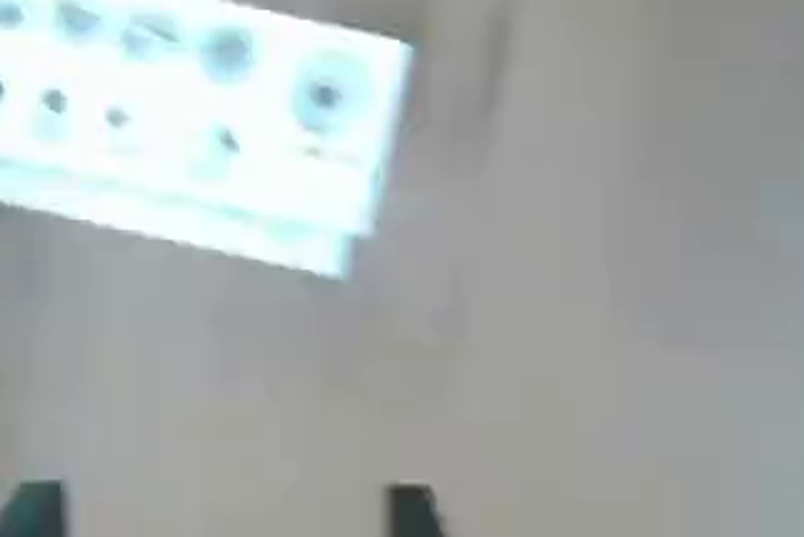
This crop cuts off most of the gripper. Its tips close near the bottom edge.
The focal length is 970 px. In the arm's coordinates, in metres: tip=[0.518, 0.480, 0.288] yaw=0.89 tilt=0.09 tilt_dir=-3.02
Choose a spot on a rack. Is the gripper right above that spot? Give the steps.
Rack: pixel (83, 91)
Going straight down, the gripper lands at: (306, 274)
Error right in the image ~ -0.076 m
Error up in the image ~ 0.078 m
Image right, in the arm's axes = (cos(yaw), sin(yaw)) = (cos(0.89), sin(0.89)) = (0.629, 0.777)
Image up, in the arm's axes = (-sin(yaw), cos(yaw)) = (-0.777, 0.629)
Move = error right * image right + error up * image up = -0.076 * (0.629, 0.777) + 0.078 * (-0.777, 0.629) = (-0.108, -0.010) m
Target = tip + move = (0.518, 0.480) + (-0.108, -0.010) = (0.410, 0.470) m
Length of the move = sqrt((-0.108)**2 + (-0.010)**2) = 0.108 m
Lined up (within 0.02 m)? 0.108 >= 0.02, so no
